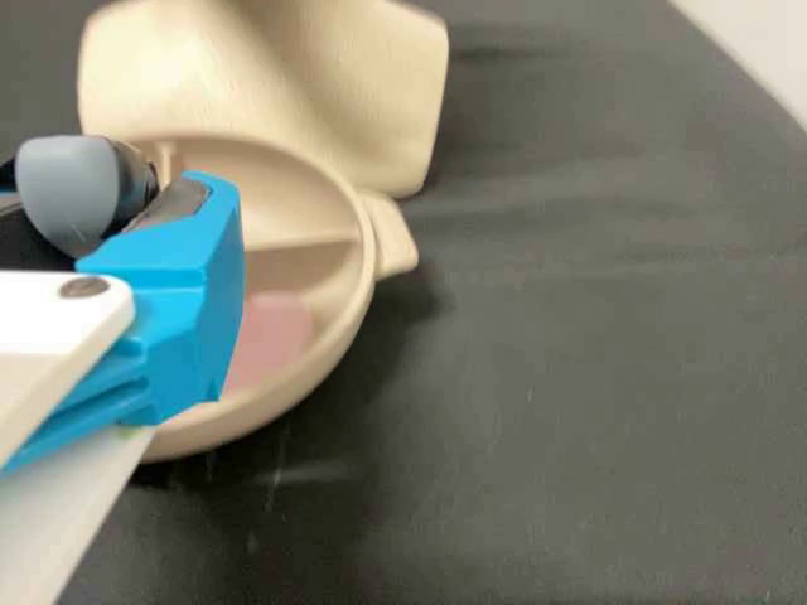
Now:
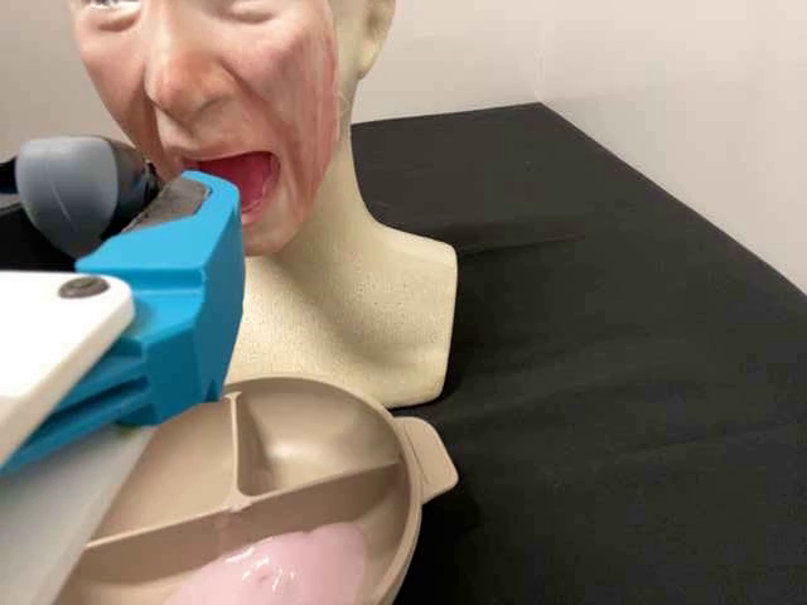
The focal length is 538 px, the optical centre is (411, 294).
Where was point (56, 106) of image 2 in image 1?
out of view
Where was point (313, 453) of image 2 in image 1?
[267, 225]
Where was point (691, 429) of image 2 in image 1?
[673, 249]
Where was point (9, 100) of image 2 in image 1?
out of view
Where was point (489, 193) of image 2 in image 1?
out of view
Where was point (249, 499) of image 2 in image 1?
hidden
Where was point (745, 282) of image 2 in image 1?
[757, 118]
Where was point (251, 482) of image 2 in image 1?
hidden
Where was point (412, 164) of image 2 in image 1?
out of view
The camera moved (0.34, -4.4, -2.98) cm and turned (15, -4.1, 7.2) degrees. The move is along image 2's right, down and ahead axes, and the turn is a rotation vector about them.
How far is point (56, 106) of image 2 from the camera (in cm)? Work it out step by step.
In image 1: out of view, so can't triangulate
Depth by eye ≈ 85.1 cm
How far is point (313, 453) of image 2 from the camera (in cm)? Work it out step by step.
In image 1: (267, 225)
Lens distortion: small
With the camera's turn undone = (267, 225) rotated by (-15, 4.1, -7.2) degrees = (308, 382)
Disparity in y = 382 - 453 = -71 px
Pixels from centre = 382 - 294 = 88 px
Depth = (focal length × move down - pixels from centre × move ahead) / disparity = (538 × (-4.4) - 88 × (-2.98)) / (-71) = (-2367.2 - (-262.24)) / (-71) = -2104.96 / (-71) = 29.6 cm
